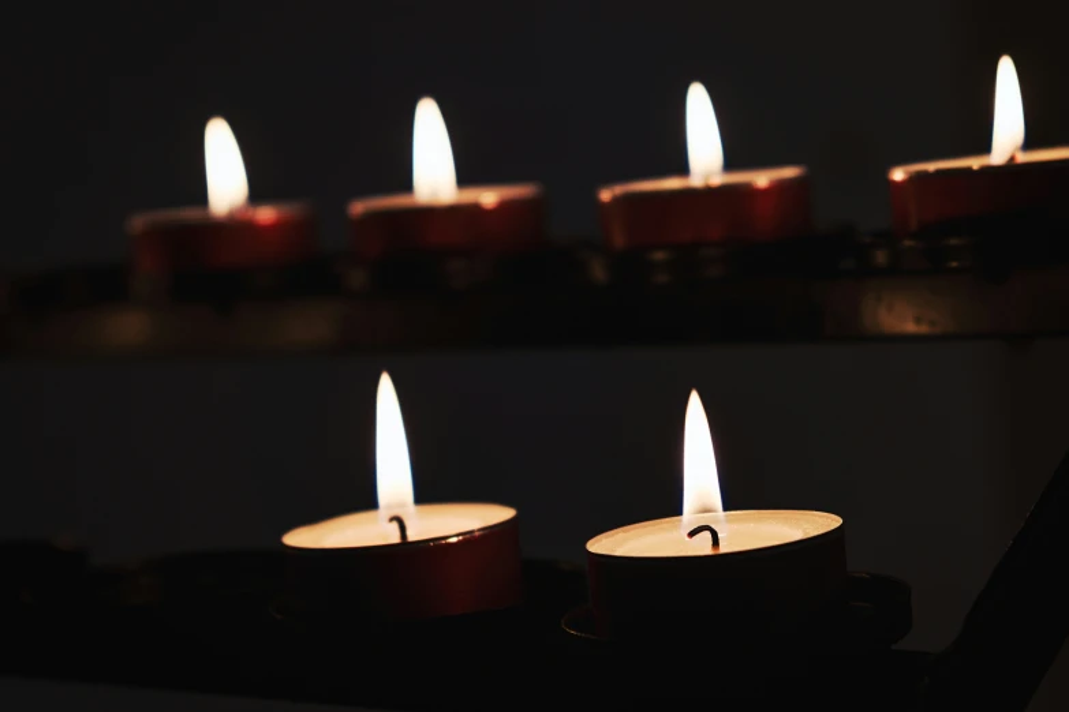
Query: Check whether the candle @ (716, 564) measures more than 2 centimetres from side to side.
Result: yep
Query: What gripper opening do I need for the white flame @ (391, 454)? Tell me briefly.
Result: To grasp the white flame @ (391, 454), the gripper must open about 0.6 centimetres.
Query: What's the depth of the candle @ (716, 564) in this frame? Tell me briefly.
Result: In this image, the depth of the candle @ (716, 564) is roughly 31.8 centimetres.
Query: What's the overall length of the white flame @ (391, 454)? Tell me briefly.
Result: The estimate for the length of the white flame @ (391, 454) is 2.5 centimetres.
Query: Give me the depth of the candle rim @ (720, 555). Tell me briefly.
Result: The distance between the lens and the candle rim @ (720, 555) is 31.8 centimetres.
